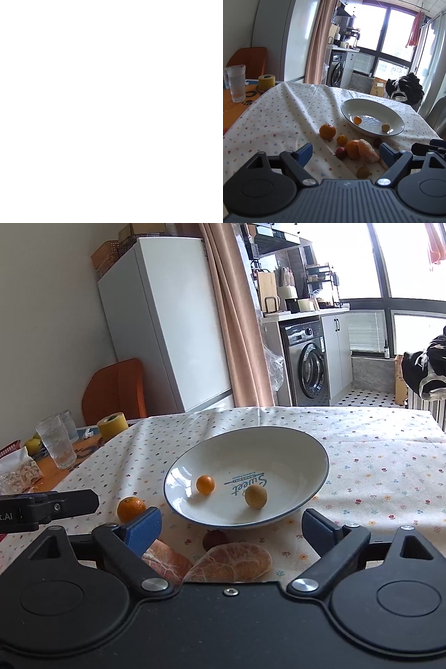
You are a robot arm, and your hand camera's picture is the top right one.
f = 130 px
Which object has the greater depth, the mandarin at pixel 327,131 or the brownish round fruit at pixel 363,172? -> the mandarin
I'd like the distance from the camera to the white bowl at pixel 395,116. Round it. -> 17 inches
